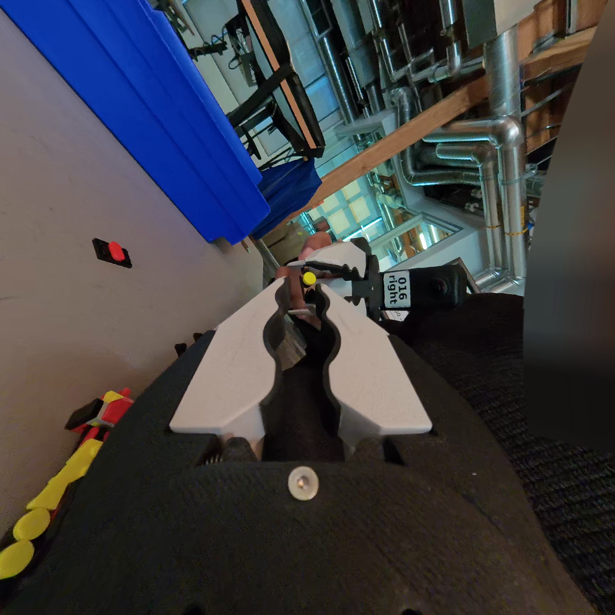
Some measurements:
### Compared with the point at (422, 7), is the point at (221, 174) closer to the camera?
yes

### For my depth test, please say which of the point at (422, 271) and the point at (523, 205) is the farther object.
That would be the point at (523, 205).

### So which is further, the point at (79, 297) or the point at (120, 222)?
The point at (120, 222) lies farther out.

### What is the depth value of the point at (340, 256)?
That's 184 mm.

